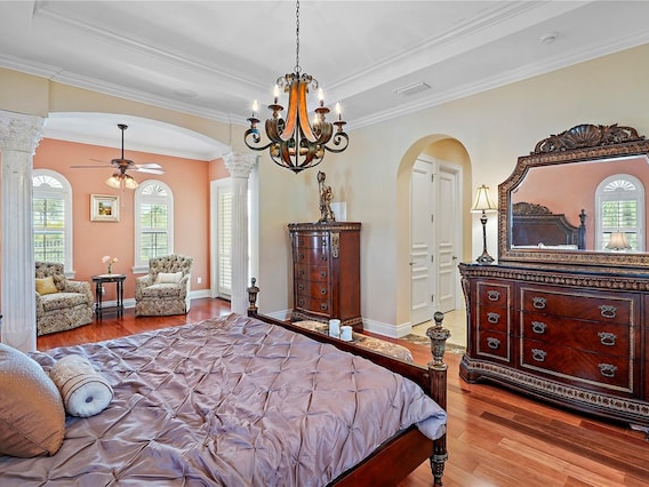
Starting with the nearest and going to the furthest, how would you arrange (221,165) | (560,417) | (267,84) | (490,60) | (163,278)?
1. (560,417)
2. (490,60)
3. (267,84)
4. (163,278)
5. (221,165)

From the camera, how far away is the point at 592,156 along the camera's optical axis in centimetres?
281

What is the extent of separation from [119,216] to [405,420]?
6.32 meters

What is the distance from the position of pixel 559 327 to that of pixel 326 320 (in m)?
2.72

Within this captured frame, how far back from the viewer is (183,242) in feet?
23.6

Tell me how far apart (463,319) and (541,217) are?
106 inches

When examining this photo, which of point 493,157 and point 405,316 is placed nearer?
point 493,157

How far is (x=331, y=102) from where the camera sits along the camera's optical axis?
4.23 metres

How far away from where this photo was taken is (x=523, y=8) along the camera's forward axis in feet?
8.58

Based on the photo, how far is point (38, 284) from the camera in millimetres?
4993

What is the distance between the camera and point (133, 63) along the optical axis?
3.40 metres

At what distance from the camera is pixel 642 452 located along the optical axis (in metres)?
2.13

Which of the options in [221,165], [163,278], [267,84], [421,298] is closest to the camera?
[267,84]

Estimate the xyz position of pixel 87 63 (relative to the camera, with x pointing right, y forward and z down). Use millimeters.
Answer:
(-2219, 3390, -1688)

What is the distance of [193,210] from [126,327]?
2.86 metres

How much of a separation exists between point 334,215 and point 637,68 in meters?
3.48

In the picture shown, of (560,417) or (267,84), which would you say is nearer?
(560,417)

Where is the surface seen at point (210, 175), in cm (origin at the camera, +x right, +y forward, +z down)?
(-236, 746, -142)

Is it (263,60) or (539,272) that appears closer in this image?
(539,272)

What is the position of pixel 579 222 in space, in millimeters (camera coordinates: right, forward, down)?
(2144, 2895, -177)

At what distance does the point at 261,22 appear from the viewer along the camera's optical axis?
2964 mm

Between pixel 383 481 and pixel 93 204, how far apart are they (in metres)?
6.36

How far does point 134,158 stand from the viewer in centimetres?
653
